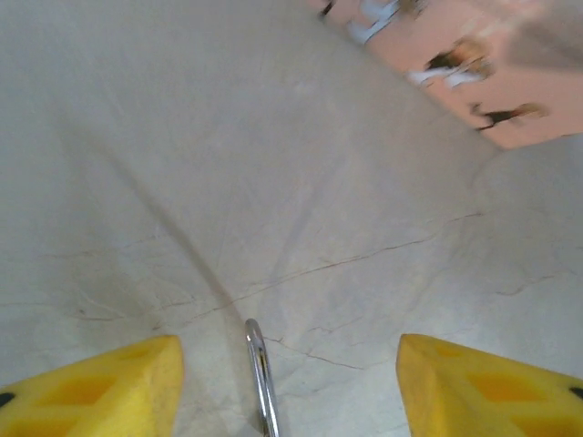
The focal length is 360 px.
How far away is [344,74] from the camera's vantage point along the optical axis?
16.3 centimetres

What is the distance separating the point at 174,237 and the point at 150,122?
4.3cm

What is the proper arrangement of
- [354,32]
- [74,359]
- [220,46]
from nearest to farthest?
[74,359], [220,46], [354,32]

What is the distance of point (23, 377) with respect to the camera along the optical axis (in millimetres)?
114

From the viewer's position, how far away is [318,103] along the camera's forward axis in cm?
15.8

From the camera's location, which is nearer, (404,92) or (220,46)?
(220,46)

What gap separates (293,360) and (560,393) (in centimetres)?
10.3

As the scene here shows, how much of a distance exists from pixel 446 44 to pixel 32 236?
17.1cm

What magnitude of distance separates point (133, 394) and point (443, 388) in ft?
0.192

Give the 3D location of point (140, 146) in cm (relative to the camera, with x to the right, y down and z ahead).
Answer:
(-5.3, -2.7, 12.9)

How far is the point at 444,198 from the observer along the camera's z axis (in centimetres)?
18.5

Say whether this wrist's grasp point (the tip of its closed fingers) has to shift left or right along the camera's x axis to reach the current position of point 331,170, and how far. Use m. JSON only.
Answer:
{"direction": "right", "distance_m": 0.019}

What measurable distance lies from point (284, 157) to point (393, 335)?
99 millimetres

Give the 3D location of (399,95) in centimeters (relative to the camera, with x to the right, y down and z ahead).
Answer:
(5.6, -6.1, 17.5)

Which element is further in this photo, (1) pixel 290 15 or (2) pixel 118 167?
(1) pixel 290 15

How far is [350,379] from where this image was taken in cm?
16.1

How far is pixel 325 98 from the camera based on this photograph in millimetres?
159

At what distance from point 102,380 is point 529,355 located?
23.2 cm

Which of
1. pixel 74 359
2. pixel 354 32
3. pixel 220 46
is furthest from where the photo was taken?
pixel 354 32

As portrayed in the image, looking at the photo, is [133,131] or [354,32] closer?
[133,131]

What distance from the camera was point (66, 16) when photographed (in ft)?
0.396

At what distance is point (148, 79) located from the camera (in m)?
0.130

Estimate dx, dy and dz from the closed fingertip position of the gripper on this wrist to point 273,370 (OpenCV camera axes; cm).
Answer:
(-0.6, 2.7, 5.4)

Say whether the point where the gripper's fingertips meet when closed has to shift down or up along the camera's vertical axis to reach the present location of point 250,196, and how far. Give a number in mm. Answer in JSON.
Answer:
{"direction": "up", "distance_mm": 45}

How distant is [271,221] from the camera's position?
148 millimetres

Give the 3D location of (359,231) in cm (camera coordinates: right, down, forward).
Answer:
(3.4, 0.6, 16.4)

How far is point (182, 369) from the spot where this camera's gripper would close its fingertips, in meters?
0.028
